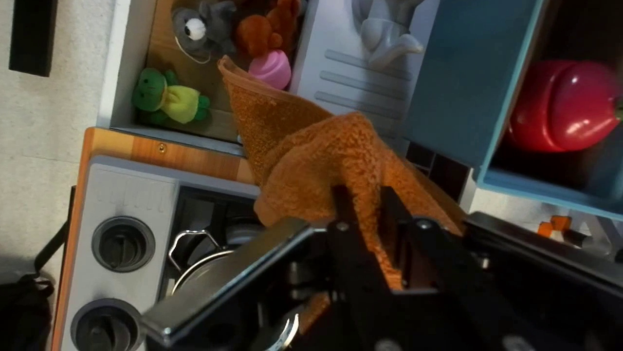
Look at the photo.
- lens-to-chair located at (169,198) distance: not in frame
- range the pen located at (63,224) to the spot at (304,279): not in view
- the spot at (76,100) camera depth: 0.817 m
- red radish-like toy position in the image: (559,107)
